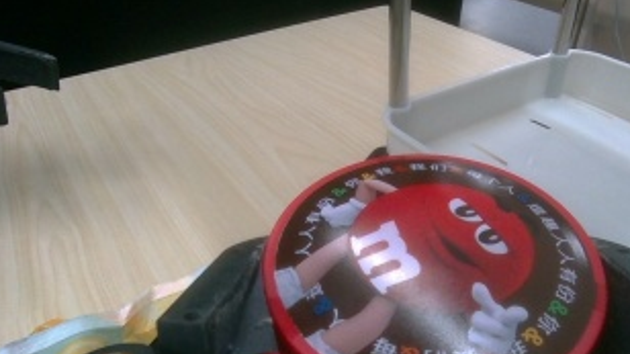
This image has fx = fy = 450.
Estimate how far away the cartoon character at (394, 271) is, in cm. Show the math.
True size ≈ 4.6 cm
Opposite edges: (277, 282), (533, 259)
Size in the image = √((533 − 277)² + (282 − 259)²) = 257 px
Distance from the camera = focal length × true size / size in the image = 450 × 4.6 / 257 = 8.1 cm
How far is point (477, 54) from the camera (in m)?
0.557
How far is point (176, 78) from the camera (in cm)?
50.1
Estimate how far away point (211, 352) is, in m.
0.064
